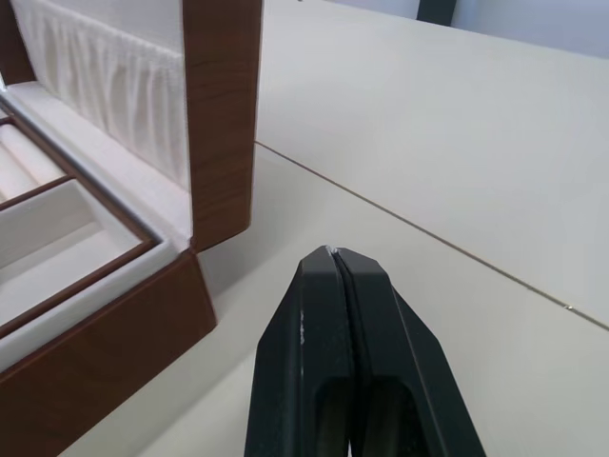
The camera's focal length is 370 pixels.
camera range to the spot at pixel x=108, y=366 = 5 in
the spot at pixel x=336, y=178 depth estimate = 10 in
depth at the spot at pixel x=442, y=241 = 8 in
distance camera to the spot at pixel x=64, y=322 = 4 in
measured distance the spot at pixel x=264, y=355 to the spot at pixel x=442, y=241 = 7 in
distance from camera to the spot at pixel x=13, y=107 = 8 in
estimated depth of the spot at pixel x=109, y=192 = 6 in
